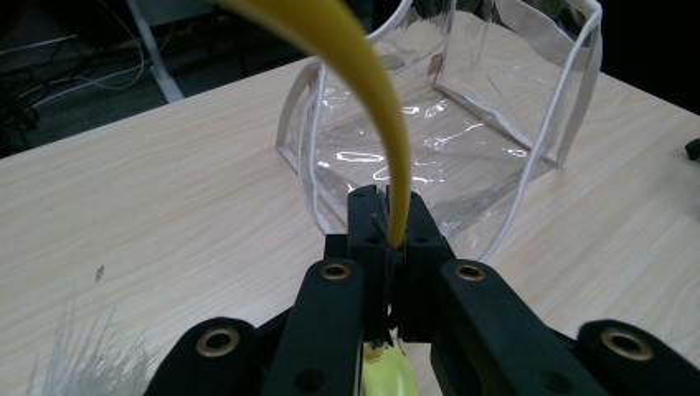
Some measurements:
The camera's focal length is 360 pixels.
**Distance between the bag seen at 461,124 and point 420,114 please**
Approximately 5.3cm

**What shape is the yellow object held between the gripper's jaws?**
Long and curved, like an arc

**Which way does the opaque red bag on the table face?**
The bag is clear, not opaque red.

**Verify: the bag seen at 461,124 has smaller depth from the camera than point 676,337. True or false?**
False

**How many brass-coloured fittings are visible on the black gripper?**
Four

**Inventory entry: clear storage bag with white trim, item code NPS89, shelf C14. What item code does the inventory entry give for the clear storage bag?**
The item code for the clear storage bag is NPS89.

